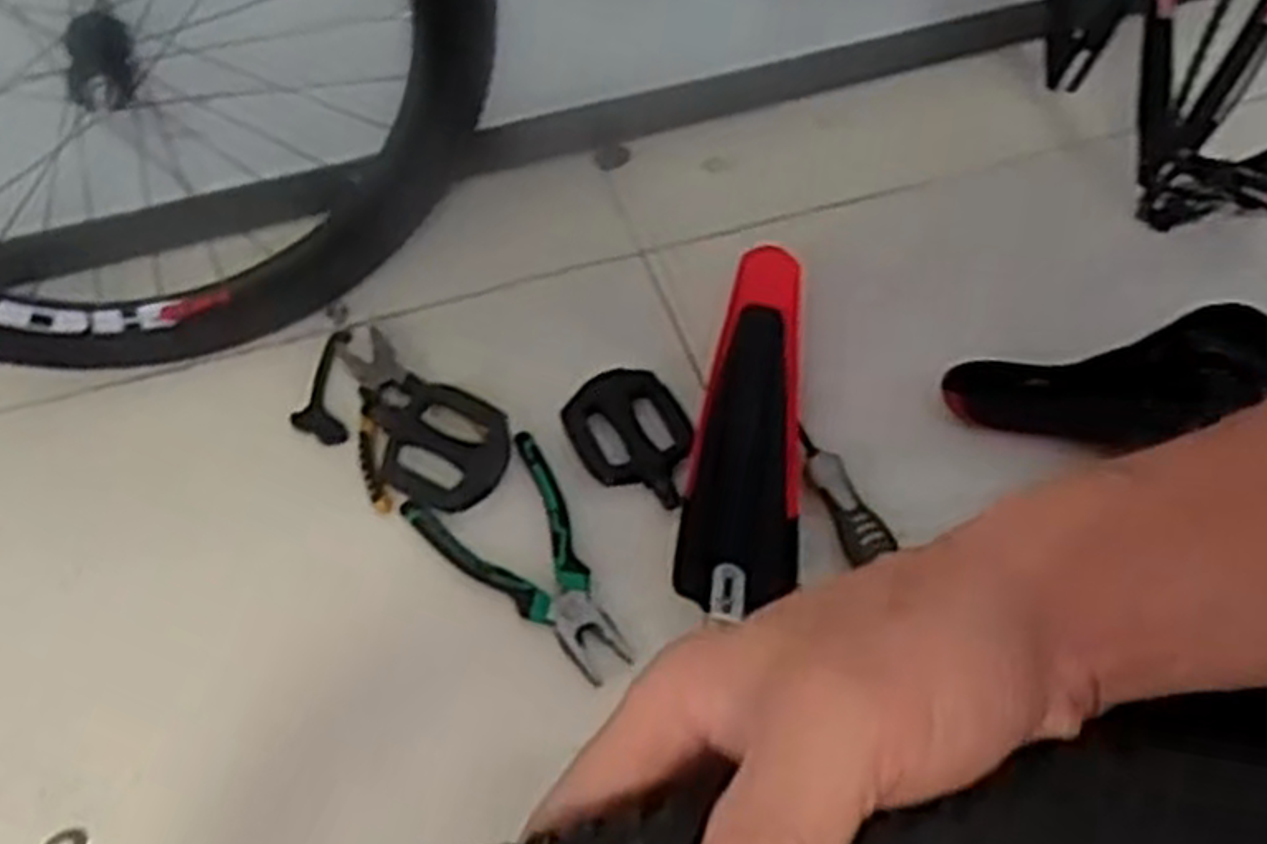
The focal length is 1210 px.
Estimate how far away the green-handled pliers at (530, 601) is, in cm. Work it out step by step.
Edges: (516, 458), (632, 657)
Real span parallel to the image plane ≈ 16.2 cm
Apparent span = √((632 - 516)² + (657 - 458)²) = 230 px
Depth = focal length · real span / apparent span = 1210 · 16.2 / 230 = 85.2 cm
